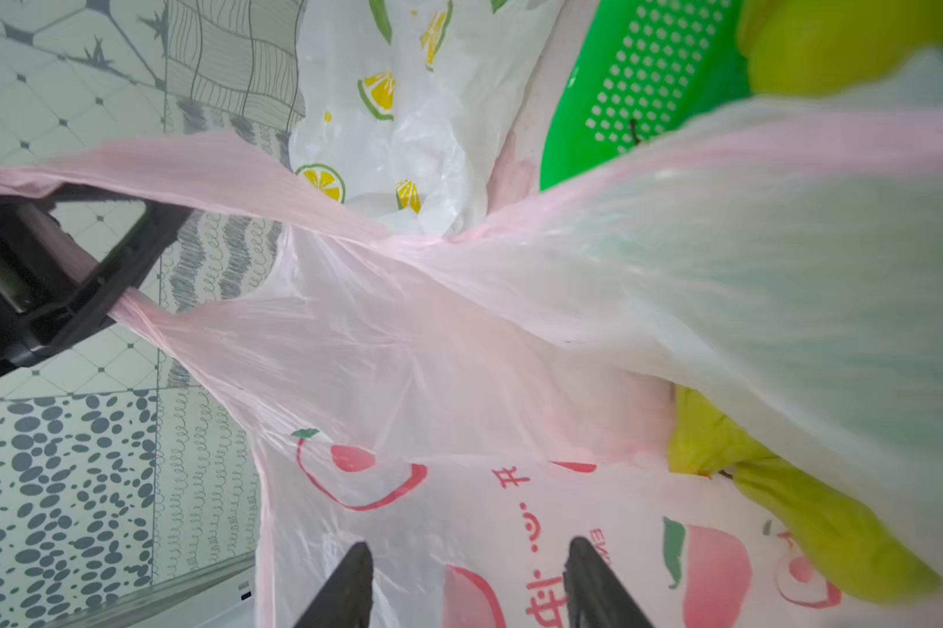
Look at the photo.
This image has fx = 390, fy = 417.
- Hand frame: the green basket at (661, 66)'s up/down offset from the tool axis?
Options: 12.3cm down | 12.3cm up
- 12.3cm up
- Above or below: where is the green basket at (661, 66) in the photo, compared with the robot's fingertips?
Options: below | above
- above
